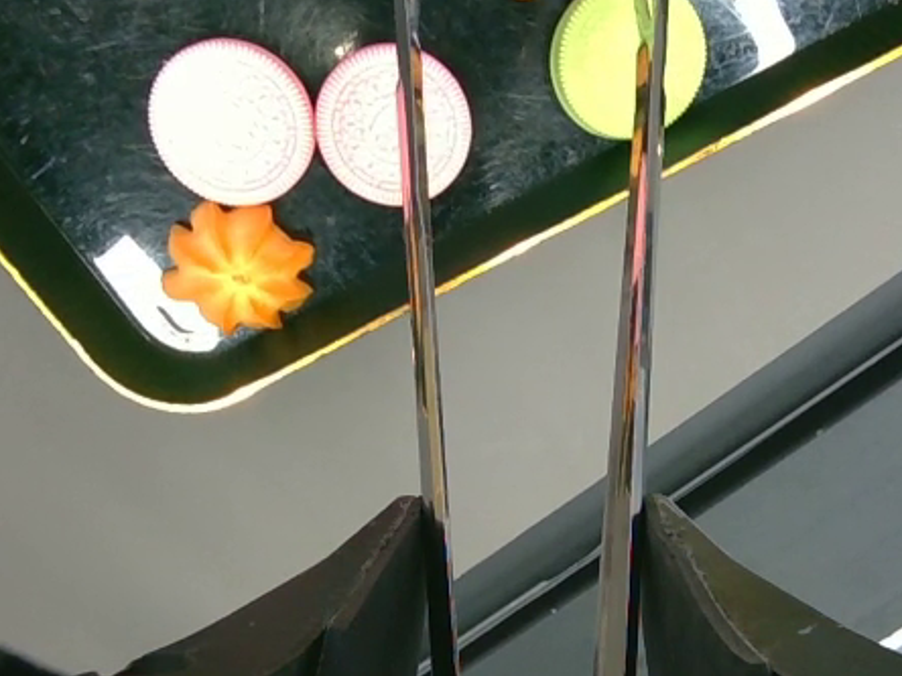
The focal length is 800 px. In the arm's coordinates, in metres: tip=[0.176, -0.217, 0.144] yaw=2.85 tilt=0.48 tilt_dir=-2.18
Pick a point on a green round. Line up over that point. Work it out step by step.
Green round: pixel (594, 41)
Where the gripper would land: (474, 311)
Offset right in the image ≈ 0.037 m
Offset up in the image ≈ 0.083 m
Image right, in the arm's axes = (cos(yaw), sin(yaw)) = (cos(2.85), sin(2.85)) = (-0.958, 0.287)
Image up, in the arm's axes = (-sin(yaw), cos(yaw)) = (-0.287, -0.958)
Move = offset right × image right + offset up × image up = 0.037 × (-0.958, 0.287) + 0.083 × (-0.287, -0.958) = (-0.059, -0.069) m
New position = tip + move = (0.176, -0.217) + (-0.059, -0.069) = (0.117, -0.286) m
Distance to move = √((-0.059)² + (-0.069)²) = 0.091 m
Lined up to begin with (within 0.02 m)? 0.091 ≥ 0.02, so no
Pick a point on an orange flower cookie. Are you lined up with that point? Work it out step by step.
Orange flower cookie: pixel (238, 268)
Where the gripper would land: (474, 311)
Offset right in the image ≈ -0.072 m
Offset up in the image ≈ 0.022 m
Image right, in the arm's axes = (cos(yaw), sin(yaw)) = (cos(2.85), sin(2.85)) = (-0.958, 0.287)
Image up, in the arm's axes = (-sin(yaw), cos(yaw)) = (-0.287, -0.958)
Move = offset right × image right + offset up × image up = -0.072 × (-0.958, 0.287) + 0.022 × (-0.287, -0.958) = (0.063, -0.042) m
New position = tip + move = (0.176, -0.217) + (0.063, -0.042) = (0.239, -0.259) m
Distance to move = √(0.063² + (-0.042)²) = 0.076 m
Lined up (within 0.02 m)? 0.076 ≥ 0.02, so no
